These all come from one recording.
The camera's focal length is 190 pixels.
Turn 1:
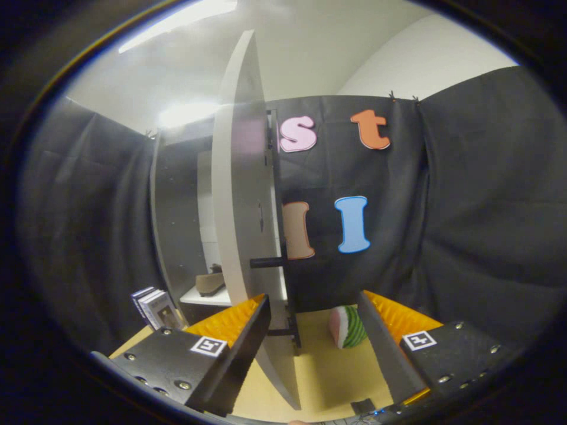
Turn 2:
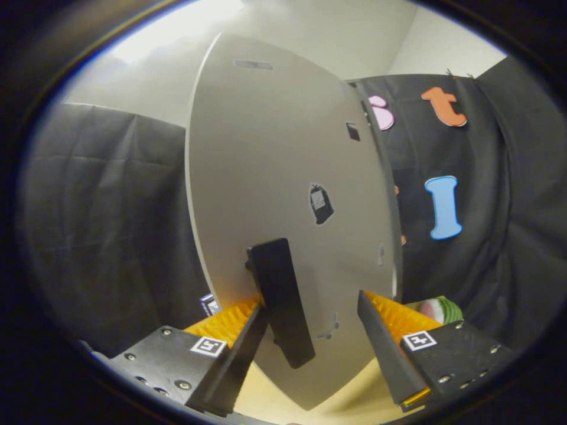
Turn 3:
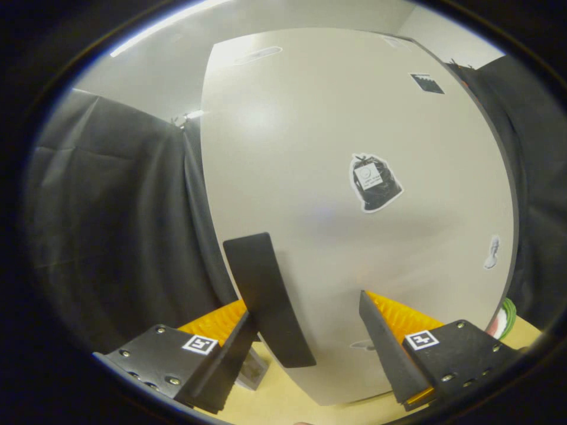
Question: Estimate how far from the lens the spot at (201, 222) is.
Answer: 79.7 cm

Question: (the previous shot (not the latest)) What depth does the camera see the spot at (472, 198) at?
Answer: 50.2 cm

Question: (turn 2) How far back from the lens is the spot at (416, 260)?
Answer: 68.5 cm

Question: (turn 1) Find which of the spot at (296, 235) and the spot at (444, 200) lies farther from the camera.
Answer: The spot at (296, 235)

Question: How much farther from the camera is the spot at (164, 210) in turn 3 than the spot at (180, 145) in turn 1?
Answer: 16.9 cm

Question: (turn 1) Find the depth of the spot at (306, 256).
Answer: 90.2 cm

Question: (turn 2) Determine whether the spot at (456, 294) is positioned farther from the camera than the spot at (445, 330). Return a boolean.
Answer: True

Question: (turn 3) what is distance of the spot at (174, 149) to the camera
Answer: 79.9 cm

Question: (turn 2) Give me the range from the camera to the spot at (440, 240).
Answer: 61.6 cm

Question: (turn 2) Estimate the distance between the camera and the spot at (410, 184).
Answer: 66.9 cm

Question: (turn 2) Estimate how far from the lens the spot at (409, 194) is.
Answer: 67.7 cm

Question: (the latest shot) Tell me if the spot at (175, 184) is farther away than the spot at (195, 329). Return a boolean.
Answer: True

